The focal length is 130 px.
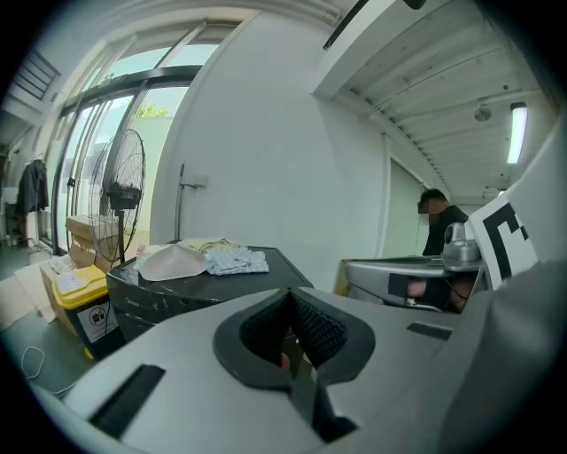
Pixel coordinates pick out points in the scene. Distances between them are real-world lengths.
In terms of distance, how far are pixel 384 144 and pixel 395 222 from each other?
3.944ft

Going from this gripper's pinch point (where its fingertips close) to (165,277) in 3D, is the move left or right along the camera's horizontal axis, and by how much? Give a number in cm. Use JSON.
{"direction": "left", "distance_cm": 30.3}

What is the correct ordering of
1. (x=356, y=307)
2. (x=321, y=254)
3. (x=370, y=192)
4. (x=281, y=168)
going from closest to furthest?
(x=356, y=307) < (x=281, y=168) < (x=321, y=254) < (x=370, y=192)

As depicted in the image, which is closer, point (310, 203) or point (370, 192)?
point (310, 203)

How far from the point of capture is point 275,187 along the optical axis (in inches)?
39.83

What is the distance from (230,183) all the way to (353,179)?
1186 millimetres

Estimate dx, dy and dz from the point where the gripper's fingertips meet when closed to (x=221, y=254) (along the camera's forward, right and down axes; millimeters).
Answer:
(348, -240, 53)

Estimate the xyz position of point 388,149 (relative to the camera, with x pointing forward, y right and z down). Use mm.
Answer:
(1459, 1440, -1060)

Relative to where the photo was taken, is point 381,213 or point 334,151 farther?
point 381,213

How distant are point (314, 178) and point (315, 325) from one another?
1164mm

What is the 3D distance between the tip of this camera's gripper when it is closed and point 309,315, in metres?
0.033

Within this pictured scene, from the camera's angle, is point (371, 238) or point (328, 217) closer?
point (328, 217)

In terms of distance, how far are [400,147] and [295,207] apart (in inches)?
84.78

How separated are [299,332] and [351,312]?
48mm

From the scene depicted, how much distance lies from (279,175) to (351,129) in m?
1.052

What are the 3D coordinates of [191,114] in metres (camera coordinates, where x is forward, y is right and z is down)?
(0.720, -0.711, -0.838)

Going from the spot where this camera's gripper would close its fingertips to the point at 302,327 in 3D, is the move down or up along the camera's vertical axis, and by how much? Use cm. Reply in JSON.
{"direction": "down", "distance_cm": 2.3}

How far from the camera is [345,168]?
1226 mm

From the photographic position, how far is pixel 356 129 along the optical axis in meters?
1.248

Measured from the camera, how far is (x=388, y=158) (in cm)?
146.6

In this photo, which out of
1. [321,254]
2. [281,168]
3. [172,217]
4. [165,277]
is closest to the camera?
[165,277]

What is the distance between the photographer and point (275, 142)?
966 mm

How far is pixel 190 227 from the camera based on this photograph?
829 mm

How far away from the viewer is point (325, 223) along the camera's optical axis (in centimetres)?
120.4

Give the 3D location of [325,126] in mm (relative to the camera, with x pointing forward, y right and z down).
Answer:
(1103, 388, -959)

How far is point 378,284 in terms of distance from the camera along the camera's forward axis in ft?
0.301

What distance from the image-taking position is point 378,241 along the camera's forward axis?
5.071 feet
